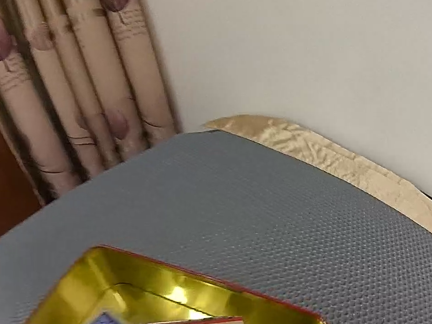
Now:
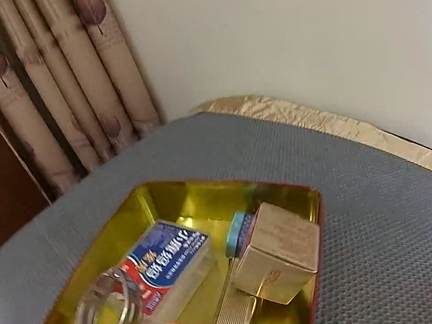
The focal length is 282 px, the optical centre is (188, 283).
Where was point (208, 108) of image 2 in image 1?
[224, 126]
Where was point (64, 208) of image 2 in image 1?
[36, 229]
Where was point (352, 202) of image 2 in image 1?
[375, 311]
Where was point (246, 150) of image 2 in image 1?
[256, 196]
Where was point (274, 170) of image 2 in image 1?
[285, 236]
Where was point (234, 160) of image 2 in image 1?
[238, 208]
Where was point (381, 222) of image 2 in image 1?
out of view
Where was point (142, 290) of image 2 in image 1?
out of view
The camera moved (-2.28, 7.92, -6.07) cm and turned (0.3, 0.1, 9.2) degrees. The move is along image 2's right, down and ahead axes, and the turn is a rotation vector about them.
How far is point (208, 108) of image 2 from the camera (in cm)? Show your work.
Same point in image 1: (224, 126)
Lens distortion: too large to triangulate
Estimated depth ≈ 48.7 cm
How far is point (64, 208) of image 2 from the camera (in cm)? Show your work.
Same point in image 1: (36, 229)
Lens distortion: too large to triangulate
Estimated depth ≈ 39.6 cm
